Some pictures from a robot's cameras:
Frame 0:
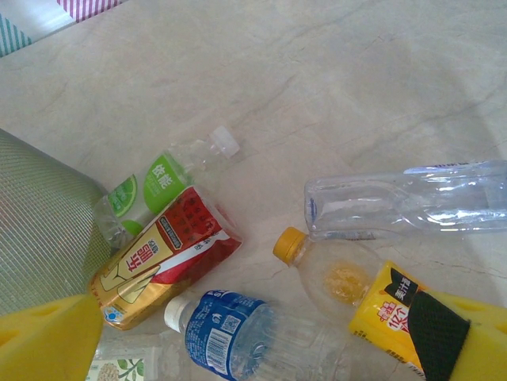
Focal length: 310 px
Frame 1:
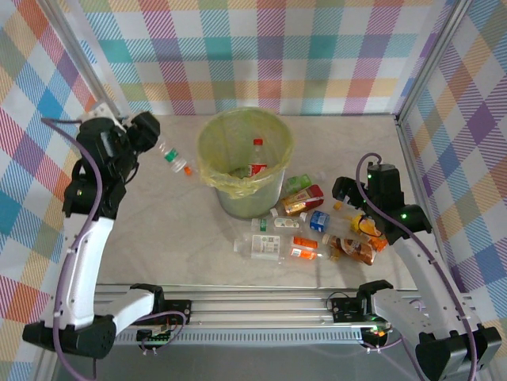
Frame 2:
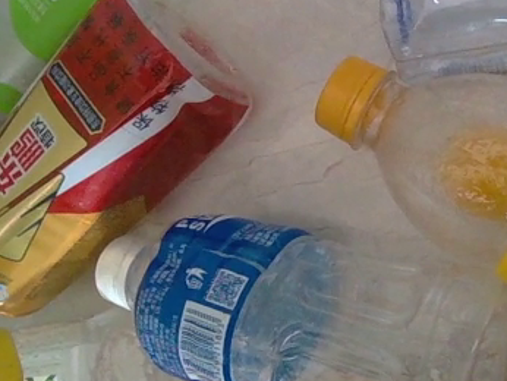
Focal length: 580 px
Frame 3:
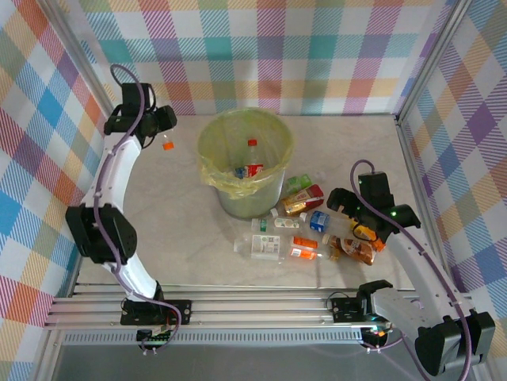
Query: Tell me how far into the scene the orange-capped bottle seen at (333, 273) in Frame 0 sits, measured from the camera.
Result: 9.2in
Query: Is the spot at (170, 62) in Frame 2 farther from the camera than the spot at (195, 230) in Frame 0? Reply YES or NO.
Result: NO
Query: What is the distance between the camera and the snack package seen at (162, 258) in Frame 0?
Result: 10.4in
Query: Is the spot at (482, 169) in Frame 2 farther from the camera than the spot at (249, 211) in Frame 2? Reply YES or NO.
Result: NO
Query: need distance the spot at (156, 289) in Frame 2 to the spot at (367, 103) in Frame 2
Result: 3.9in
